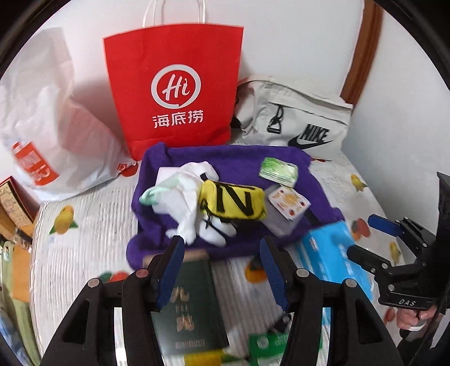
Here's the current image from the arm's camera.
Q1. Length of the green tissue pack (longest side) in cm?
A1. approx. 7.8 cm

